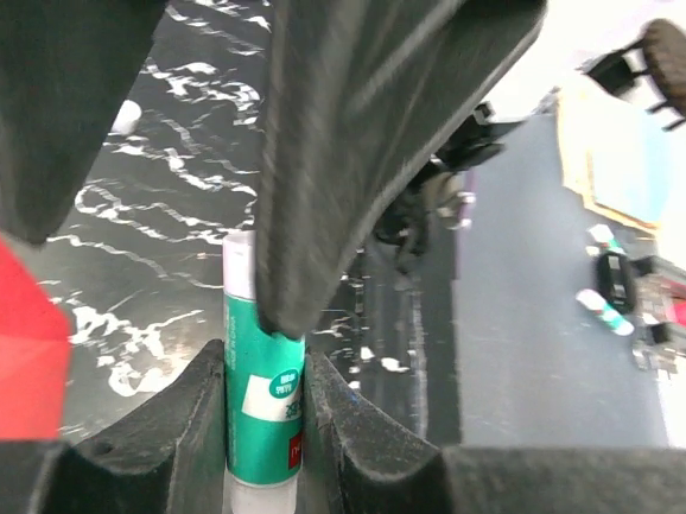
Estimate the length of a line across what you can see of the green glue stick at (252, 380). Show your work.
Real size ≈ 1.8 cm
Endpoints: (225, 381), (300, 379)
Apparent size = √((300 - 225)² + (381 - 379)²) = 75 px
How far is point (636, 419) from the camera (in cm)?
65.1
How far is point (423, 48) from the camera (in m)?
0.092
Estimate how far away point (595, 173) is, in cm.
78.2
